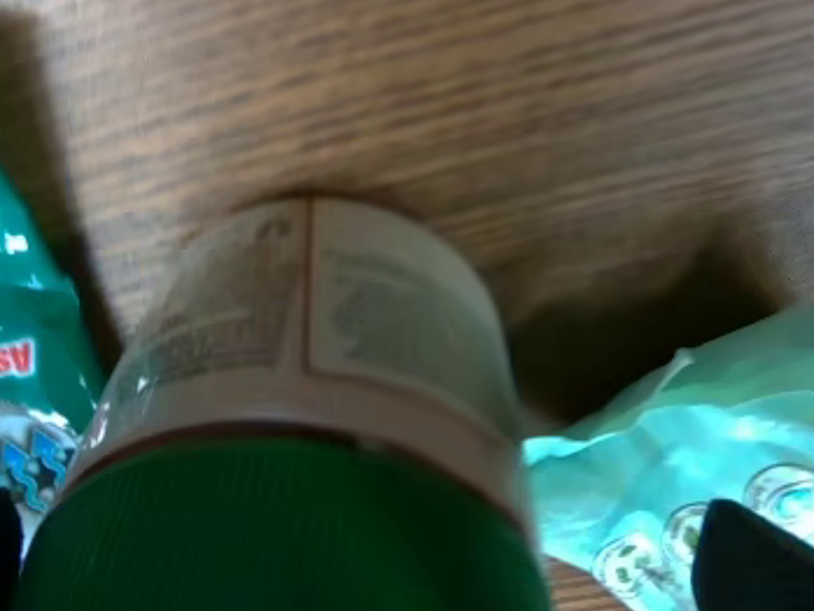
Is less or more of the green-lidded jar at (283, 537) found on the photo's left half than on its right half?
=> More.
Which side of centre, left or right, is the only one the green-lidded jar at (283, 537) is present in?
=> Left.
